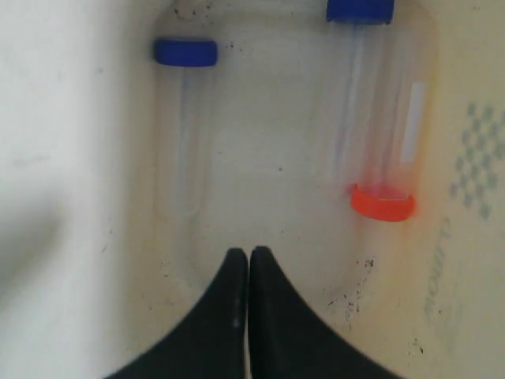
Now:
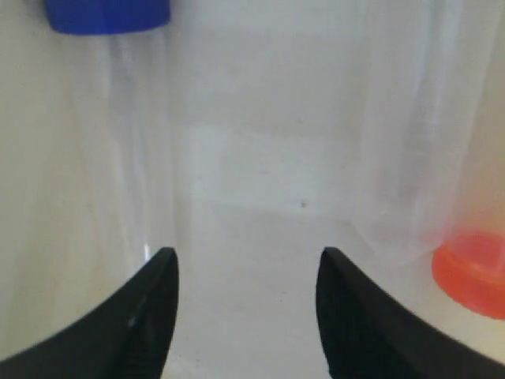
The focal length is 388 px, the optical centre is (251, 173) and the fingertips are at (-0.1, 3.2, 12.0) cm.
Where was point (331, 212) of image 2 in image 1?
[296, 172]
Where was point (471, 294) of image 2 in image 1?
[370, 209]
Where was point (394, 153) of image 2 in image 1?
[328, 131]
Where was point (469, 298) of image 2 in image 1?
[370, 211]
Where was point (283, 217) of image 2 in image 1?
[268, 177]
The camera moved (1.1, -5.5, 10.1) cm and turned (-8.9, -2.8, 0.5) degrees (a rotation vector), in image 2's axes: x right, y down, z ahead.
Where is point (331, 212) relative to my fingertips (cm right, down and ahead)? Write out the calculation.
Same point in image 1: (296, 172)
Lens distortion: small
Corrected for the turn = (296, 172) rotated by (8.9, 2.8, -0.5) degrees = (316, 110)
Shift in y = 110 - 212 = -102 px
Pixels from centre = 110 - 173 = -63 px
Depth = (focal length * move down - pixels from centre * move ahead) / shift = (388 * (-5.5) - (-63) * 10.1) / (-102) = (-2134 - (-636.3)) / (-102) = -1497.7 / (-102) = 14.7 cm
Right of the camera = (x - centre x) * depth / focal length = (331 - 251) * 14.7 / 388 = 3.0 cm
Down from the camera = (y - centre y) * depth / focal length = (212 - 173) * 14.7 / 388 = 1.5 cm
From the fingertips = (right, down, depth) - fingertips = (3.0, 1.5, 14.7) - (-0.1, 3.2, 12.0) = (3.1, -1.7, 2.7) cm
If I closed now, would that point be between the fingertips? no
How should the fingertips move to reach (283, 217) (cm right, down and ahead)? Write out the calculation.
Same point in image 1: (268, 177)
Lens distortion: small
Corrected for the turn = (268, 177) rotated by (8.9, 2.8, -0.5) degrees = (287, 116)
Shift in y = 116 - 217 = -101 px
Pixels from centre = 116 - 173 = -57 px
Depth = (focal length * move down - pixels from centre * move ahead) / shift = (388 * (-5.5) - (-57) * 10.1) / (-101) = (-2134 - (-575.7)) / (-101) = -1558.3 / (-101) = 15.4 cm
Right of the camera = (x - centre x) * depth / focal length = (283 - 251) * 15.4 / 388 = 1.3 cm
Down from the camera = (y - centre y) * depth / focal length = (217 - 173) * 15.4 / 388 = 1.7 cm
From the fingertips = (right, down, depth) - fingertips = (1.3, 1.7, 15.4) - (-0.1, 3.2, 12.0) = (1.4, -1.5, 3.4) cm
If I closed now, would that point be between the fingertips? no
